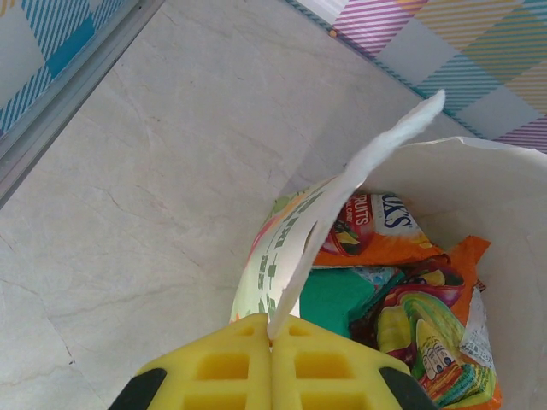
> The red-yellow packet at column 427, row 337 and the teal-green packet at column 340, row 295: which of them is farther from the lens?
The teal-green packet
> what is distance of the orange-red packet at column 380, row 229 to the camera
10.2 inches
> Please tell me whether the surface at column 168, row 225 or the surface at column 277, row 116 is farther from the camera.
The surface at column 277, row 116
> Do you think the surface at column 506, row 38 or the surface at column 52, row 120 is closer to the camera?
The surface at column 52, row 120
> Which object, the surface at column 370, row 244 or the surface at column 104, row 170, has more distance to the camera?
The surface at column 104, row 170
